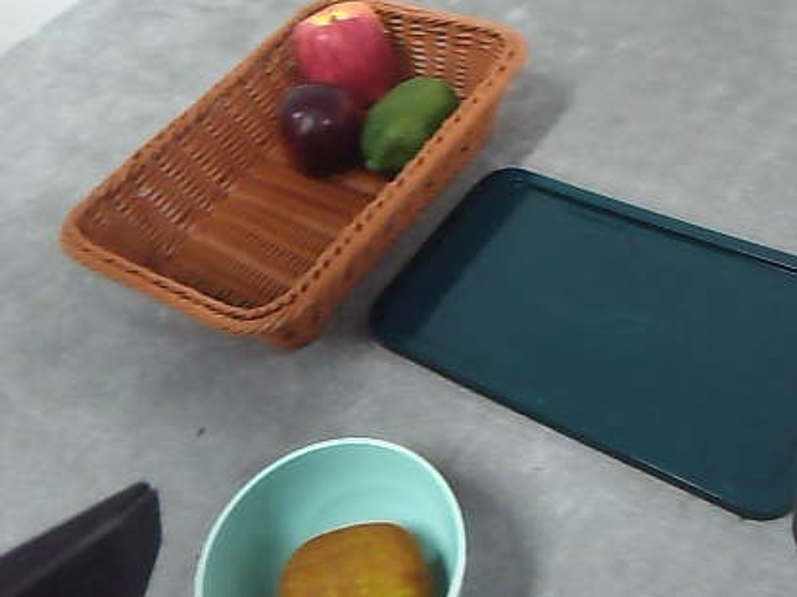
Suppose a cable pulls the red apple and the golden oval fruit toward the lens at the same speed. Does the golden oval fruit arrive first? yes
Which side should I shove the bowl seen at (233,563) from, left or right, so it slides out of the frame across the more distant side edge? left
